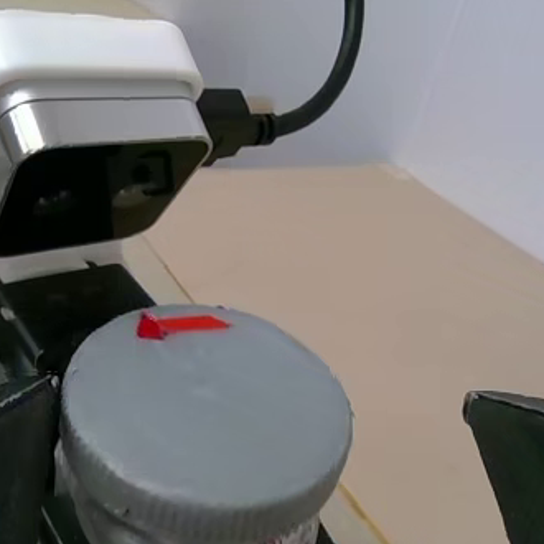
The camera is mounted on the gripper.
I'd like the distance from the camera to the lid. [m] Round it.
0.10
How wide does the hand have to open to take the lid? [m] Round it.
0.04
